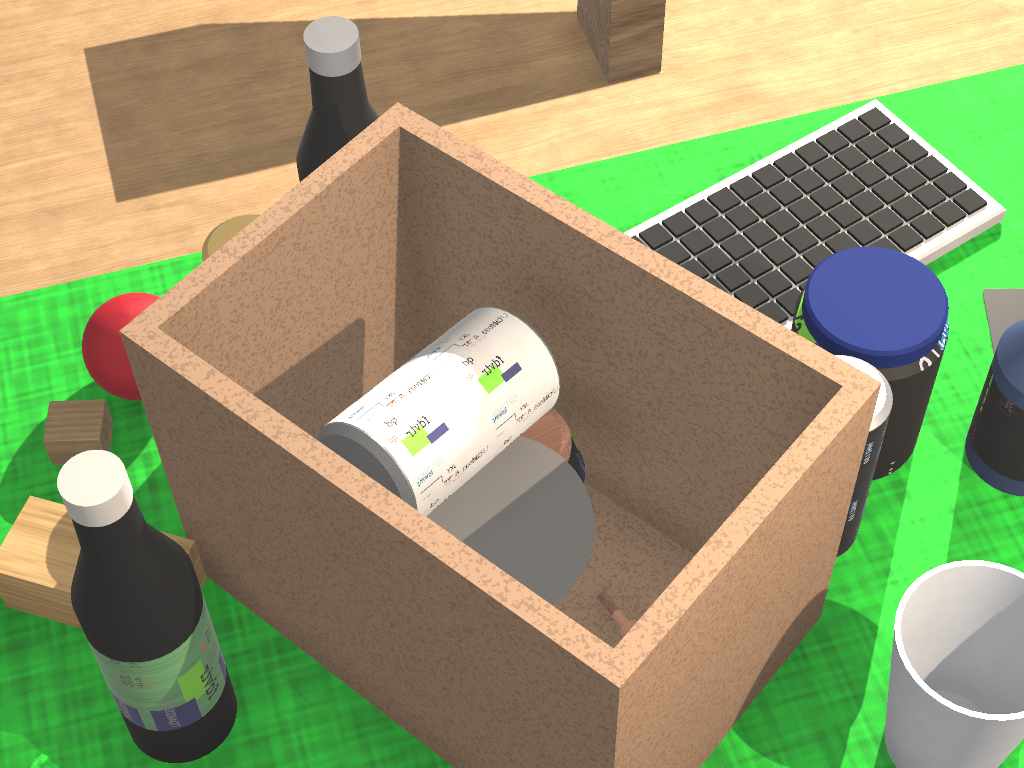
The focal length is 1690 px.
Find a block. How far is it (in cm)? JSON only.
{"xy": [76, 428], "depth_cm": 101.2}
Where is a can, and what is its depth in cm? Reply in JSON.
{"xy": [449, 408], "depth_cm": 82.2}
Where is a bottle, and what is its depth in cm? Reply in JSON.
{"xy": [145, 617], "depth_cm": 79.3}
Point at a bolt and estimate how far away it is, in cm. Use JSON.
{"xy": [616, 613], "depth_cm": 94.6}
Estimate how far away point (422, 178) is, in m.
0.906
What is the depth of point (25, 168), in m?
2.438
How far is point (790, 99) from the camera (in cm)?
249.6
